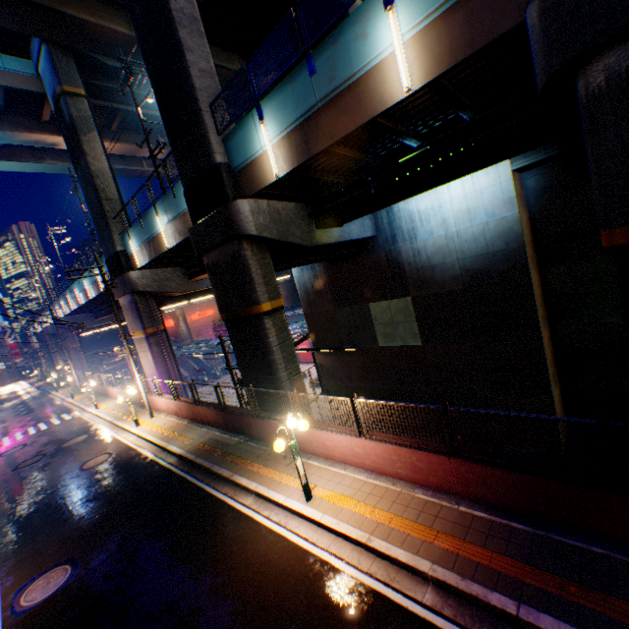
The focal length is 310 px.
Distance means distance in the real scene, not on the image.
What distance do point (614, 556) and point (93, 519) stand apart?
13.7 metres

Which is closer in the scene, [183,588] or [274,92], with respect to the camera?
[183,588]

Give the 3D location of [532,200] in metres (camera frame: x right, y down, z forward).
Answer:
(10.71, -5.63, 15.48)

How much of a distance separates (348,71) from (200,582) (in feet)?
43.1

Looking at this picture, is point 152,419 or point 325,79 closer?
point 325,79

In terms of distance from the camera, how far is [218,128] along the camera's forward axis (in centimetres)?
1256

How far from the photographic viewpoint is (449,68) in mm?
7047

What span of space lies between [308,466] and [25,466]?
1769cm

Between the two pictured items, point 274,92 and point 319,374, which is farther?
point 319,374

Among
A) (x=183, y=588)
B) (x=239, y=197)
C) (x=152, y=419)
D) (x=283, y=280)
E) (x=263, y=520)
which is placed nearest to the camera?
(x=183, y=588)

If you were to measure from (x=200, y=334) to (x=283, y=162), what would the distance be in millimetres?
51798

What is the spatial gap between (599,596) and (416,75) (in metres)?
10.5

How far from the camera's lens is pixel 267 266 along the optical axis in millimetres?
13422

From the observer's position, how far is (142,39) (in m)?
13.3

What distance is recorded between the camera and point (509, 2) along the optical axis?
6125 millimetres

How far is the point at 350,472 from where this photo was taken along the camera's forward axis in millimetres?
9023

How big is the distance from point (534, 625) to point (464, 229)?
14918 mm

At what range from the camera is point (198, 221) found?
14.0m

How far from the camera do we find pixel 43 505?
40.5 feet

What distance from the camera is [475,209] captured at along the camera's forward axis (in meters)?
15.3

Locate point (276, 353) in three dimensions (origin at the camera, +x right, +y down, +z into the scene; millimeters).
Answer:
(-1614, 1656, 13414)

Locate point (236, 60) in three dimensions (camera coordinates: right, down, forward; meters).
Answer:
(-6.75, -21.96, 27.19)

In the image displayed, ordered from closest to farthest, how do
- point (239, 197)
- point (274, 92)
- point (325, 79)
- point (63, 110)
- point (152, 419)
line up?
point (325, 79) → point (274, 92) → point (239, 197) → point (152, 419) → point (63, 110)
